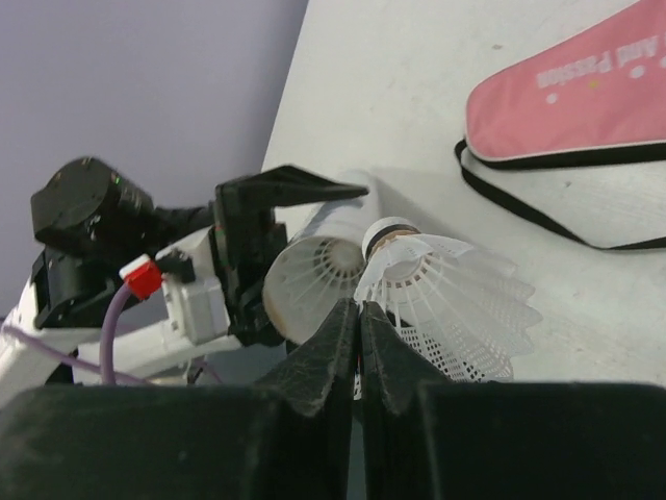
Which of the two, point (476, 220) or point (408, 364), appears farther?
point (476, 220)

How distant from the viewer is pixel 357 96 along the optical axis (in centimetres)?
66.1

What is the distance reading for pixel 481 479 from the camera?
2.9 centimetres

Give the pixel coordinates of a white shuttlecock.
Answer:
(449,294)

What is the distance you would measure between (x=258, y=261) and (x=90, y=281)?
13.8 centimetres

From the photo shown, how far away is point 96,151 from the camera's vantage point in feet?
2.350

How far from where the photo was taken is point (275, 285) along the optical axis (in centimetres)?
26.7

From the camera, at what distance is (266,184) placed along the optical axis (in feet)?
1.121

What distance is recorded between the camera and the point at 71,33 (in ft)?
2.064

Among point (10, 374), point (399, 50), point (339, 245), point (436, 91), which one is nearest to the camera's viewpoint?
point (339, 245)

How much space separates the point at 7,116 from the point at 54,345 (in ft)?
1.246

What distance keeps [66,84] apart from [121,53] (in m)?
0.087

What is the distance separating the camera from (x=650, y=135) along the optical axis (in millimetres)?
372

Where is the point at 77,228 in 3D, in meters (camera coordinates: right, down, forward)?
(-0.174, -0.015, 0.321)

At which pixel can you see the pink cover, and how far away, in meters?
[636, 95], 0.383 meters

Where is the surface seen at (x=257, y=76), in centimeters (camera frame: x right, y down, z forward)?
(-12.8, -29.9, 78.9)

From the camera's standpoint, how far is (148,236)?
14.27 inches

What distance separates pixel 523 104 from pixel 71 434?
50.6 cm
